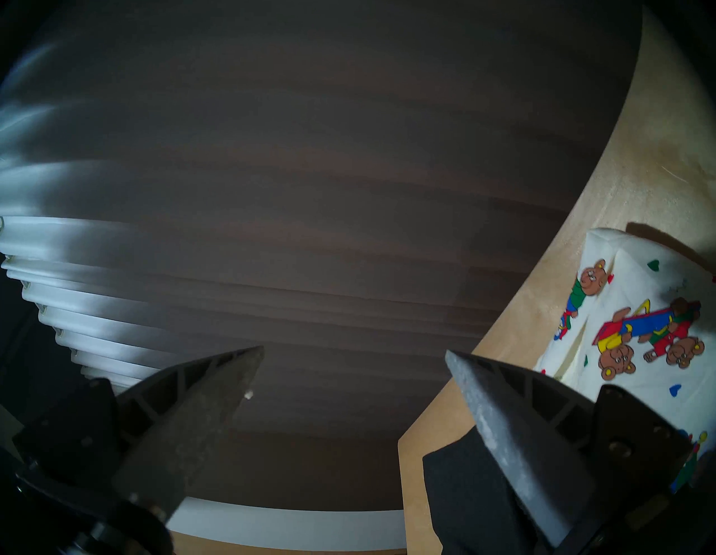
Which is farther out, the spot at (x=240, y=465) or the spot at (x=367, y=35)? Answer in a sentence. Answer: Between the spot at (x=240, y=465) and the spot at (x=367, y=35), the object deeper in the scene is the spot at (x=240, y=465).
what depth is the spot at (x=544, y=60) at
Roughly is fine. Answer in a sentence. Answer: The spot at (x=544, y=60) lies at roughly 53 centimeters from the camera.
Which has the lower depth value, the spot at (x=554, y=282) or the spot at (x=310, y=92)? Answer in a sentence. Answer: For the spot at (x=554, y=282) versus the spot at (x=310, y=92), closer to the camera is the spot at (x=554, y=282).
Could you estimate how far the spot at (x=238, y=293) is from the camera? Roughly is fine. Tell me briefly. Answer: The spot at (x=238, y=293) is at a depth of 107 centimeters.
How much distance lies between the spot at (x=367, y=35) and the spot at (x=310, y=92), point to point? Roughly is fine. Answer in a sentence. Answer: From the spot at (x=367, y=35) to the spot at (x=310, y=92) it is 18 centimeters.
